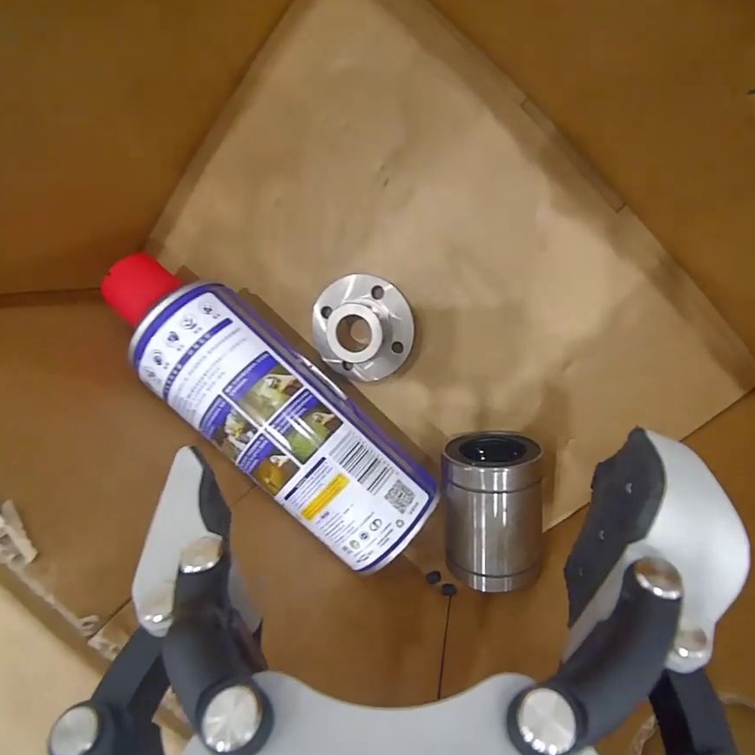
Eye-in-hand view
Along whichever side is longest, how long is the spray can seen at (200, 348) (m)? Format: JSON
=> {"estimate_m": 0.197}
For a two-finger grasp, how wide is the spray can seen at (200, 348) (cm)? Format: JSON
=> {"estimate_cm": 5.9}
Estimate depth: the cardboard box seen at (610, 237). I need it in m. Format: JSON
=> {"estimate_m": 0.192}
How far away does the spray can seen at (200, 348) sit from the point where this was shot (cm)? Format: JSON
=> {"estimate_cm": 18.4}
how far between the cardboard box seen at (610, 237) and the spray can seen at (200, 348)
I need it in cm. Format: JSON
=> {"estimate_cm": 19.8}
